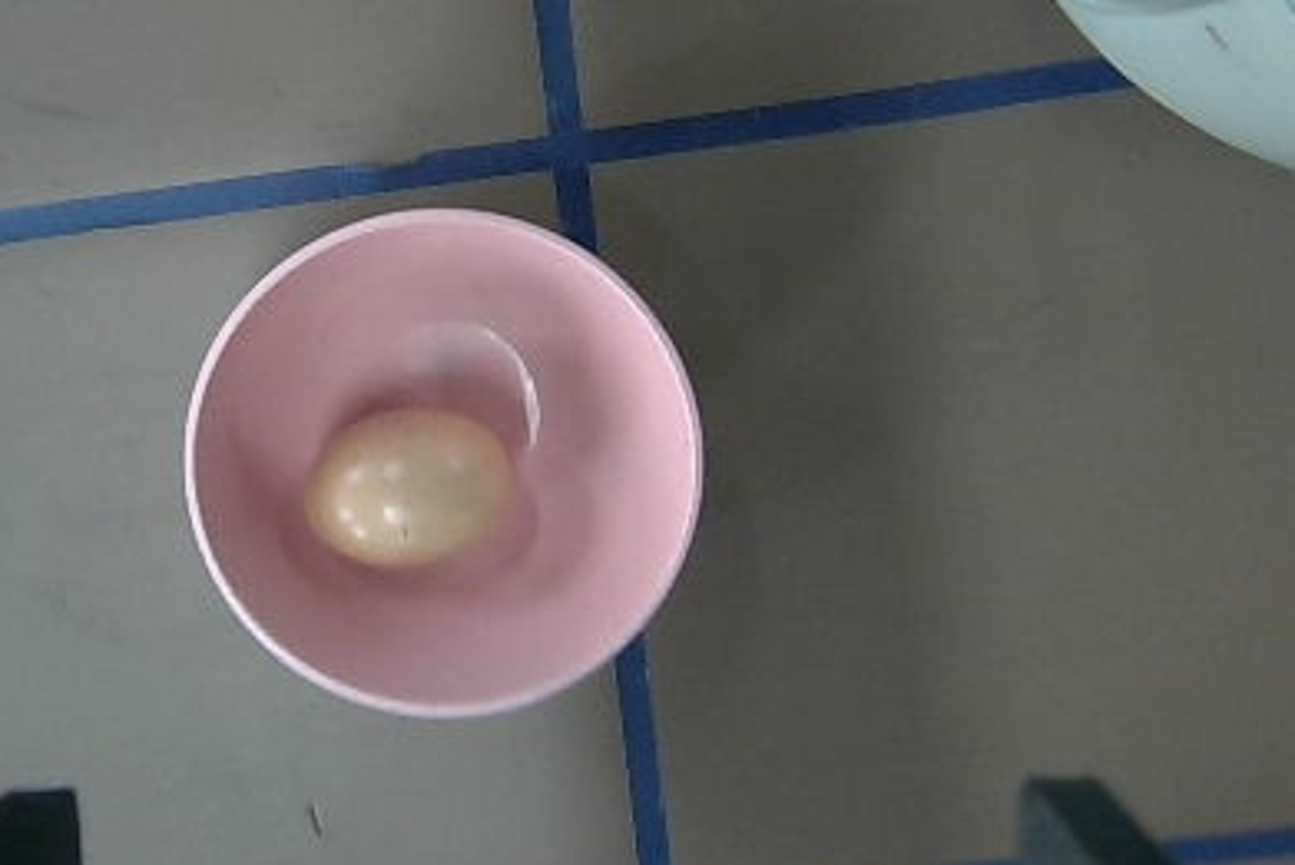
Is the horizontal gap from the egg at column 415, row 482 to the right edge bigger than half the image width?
yes
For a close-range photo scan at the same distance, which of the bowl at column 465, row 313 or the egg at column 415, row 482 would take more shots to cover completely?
the bowl
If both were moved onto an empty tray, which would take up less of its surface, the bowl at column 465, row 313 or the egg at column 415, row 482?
the egg
